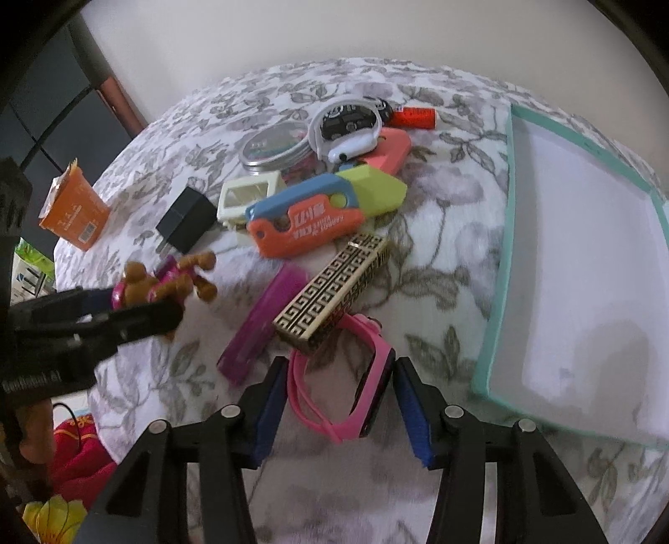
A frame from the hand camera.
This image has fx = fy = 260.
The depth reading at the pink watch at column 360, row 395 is 10 cm.
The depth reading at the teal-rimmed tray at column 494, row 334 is 10 cm.
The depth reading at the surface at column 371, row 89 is 25 cm.
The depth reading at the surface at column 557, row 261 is 13 cm.
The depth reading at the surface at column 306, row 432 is 12 cm.
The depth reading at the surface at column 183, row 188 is 24 cm.
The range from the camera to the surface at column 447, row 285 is 14 cm.
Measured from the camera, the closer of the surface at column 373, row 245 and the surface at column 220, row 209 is the surface at column 373, row 245.
